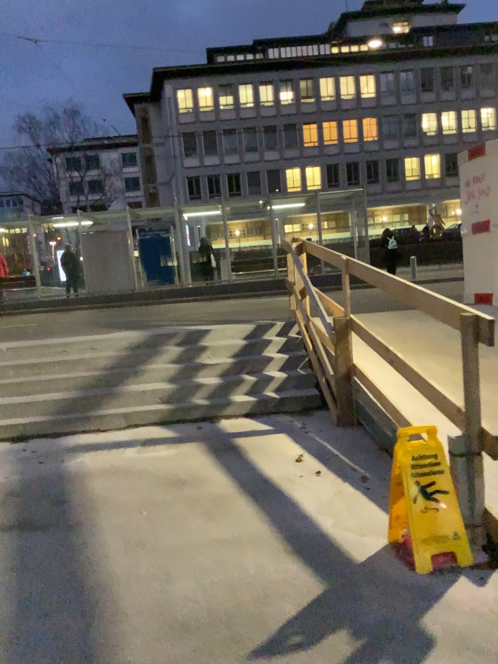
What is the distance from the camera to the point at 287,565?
2.65 meters

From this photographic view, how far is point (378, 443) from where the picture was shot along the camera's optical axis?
4.30 m

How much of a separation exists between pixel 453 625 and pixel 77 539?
204cm

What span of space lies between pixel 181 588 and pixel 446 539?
4.05 ft

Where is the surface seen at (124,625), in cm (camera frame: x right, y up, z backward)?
(-51, -125, -229)

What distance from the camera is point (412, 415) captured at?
4.07 m

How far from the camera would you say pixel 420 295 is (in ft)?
10.4

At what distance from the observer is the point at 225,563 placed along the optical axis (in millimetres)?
2727

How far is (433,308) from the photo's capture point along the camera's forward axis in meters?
2.94

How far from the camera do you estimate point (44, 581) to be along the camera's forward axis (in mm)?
2697

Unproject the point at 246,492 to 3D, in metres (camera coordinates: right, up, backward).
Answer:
(-0.01, -1.11, -3.64)

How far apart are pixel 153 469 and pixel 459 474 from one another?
2.41 m

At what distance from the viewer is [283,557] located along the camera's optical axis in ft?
8.96

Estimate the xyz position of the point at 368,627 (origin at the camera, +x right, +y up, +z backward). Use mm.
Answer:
(463, -1164, -2111)

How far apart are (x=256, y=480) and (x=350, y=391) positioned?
141 centimetres

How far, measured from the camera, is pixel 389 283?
3.52 metres

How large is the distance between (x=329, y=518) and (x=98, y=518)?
1420mm
